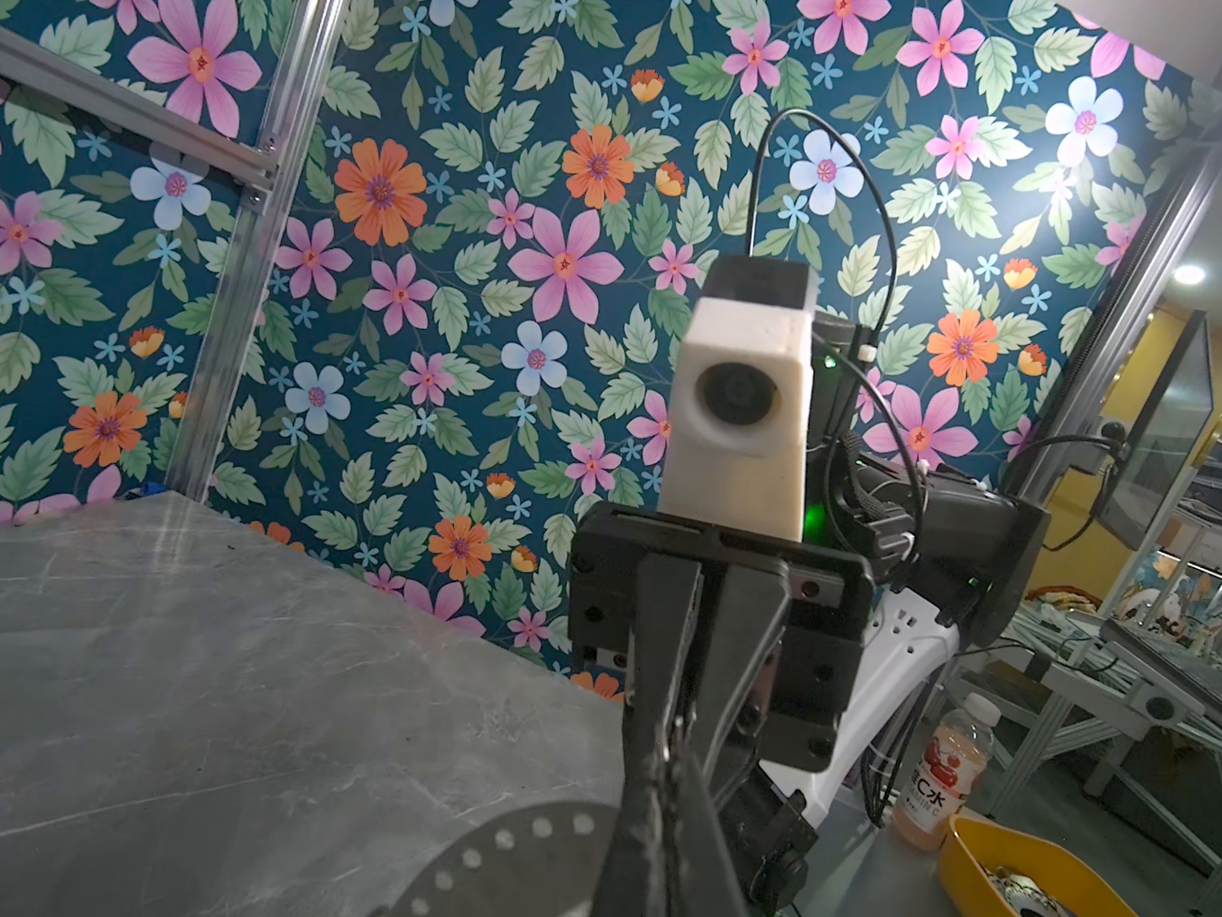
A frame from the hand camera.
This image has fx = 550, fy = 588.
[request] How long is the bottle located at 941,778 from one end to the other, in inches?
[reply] 7.2
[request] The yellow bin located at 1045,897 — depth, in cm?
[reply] 70.9
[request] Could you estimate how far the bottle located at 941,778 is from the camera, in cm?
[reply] 69.1
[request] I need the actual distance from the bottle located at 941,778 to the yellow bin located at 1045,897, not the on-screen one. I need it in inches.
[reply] 8.3
